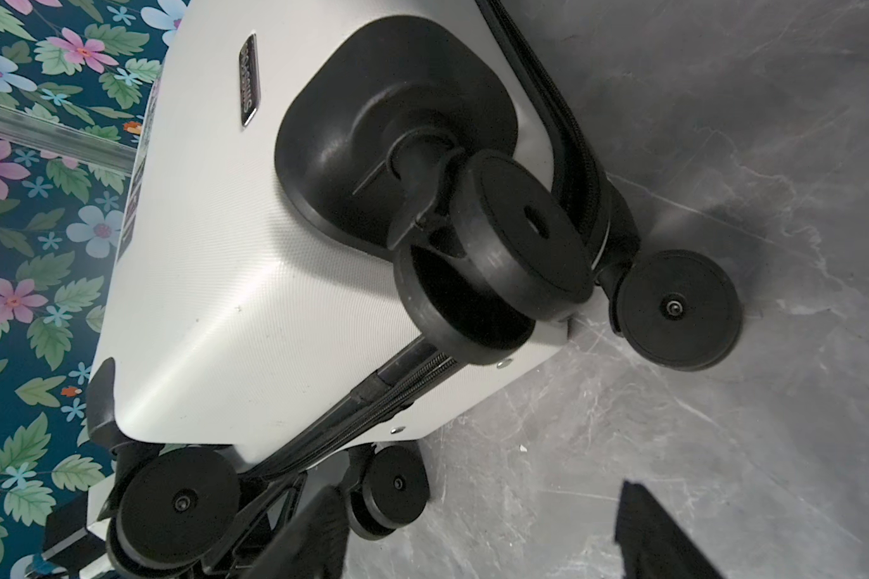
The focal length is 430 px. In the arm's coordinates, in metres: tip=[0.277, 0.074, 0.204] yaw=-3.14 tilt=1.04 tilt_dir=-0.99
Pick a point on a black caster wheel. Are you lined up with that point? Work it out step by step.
Black caster wheel: pixel (675, 308)
Spot straight below the gripper: (720, 456)
Error right in the image ≈ -0.001 m
Error up in the image ≈ 0.071 m
Image right, in the arm's axes = (cos(yaw), sin(yaw)) = (cos(-3.14), sin(-3.14)) = (-1.000, -0.002)
Image up, in the arm's axes = (-sin(yaw), cos(yaw)) = (0.002, -1.000)
Move = error right * image right + error up * image up = -0.001 * (-1.000, -0.002) + 0.071 * (0.002, -1.000) = (0.001, -0.071) m
Goal = tip + move = (0.277, 0.074) + (0.001, -0.071) = (0.278, 0.003) m
Distance to move = sqrt(0.001^2 + (-0.071)^2) = 0.071 m
Lined up (within 0.02 m)? 0.071 >= 0.02, so no
